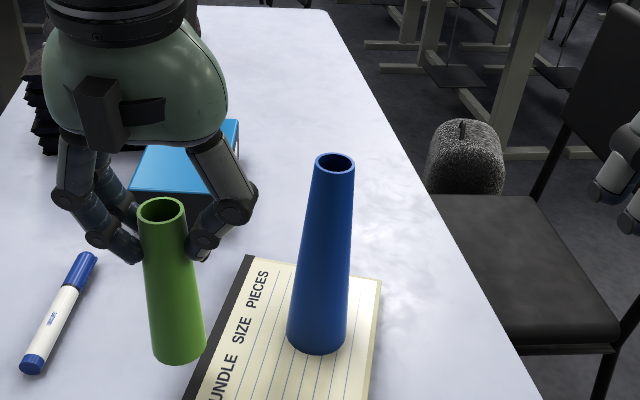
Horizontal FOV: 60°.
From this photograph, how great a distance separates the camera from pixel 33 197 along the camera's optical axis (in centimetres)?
64.4

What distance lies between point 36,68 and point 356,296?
18.53 inches

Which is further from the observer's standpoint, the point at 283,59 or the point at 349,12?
the point at 349,12

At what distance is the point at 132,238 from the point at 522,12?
196.5 cm

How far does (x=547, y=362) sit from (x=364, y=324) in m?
1.173

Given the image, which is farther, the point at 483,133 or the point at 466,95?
the point at 466,95

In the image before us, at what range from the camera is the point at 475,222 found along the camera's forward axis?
1.138m

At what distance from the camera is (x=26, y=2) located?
11.404ft

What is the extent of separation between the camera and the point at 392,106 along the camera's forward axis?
2683 mm

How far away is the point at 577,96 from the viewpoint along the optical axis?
1.073m

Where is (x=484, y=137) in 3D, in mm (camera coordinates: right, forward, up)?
(420, 1423, 160)

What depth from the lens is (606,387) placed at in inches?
39.74

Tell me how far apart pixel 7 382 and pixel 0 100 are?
92.22 inches

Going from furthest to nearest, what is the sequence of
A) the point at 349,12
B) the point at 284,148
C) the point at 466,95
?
the point at 349,12, the point at 466,95, the point at 284,148

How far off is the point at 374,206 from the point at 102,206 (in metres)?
0.404

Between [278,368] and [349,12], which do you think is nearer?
[278,368]

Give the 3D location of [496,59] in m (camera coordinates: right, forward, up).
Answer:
(1.055, 3.329, 0.840)

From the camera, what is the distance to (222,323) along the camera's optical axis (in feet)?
1.606

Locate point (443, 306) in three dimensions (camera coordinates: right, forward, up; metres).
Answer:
(0.123, 0.554, -0.106)

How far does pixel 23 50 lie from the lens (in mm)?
1567

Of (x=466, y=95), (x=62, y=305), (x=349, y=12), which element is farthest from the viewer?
(x=349, y=12)

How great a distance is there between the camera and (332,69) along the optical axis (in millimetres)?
1028

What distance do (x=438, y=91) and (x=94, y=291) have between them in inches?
100.99
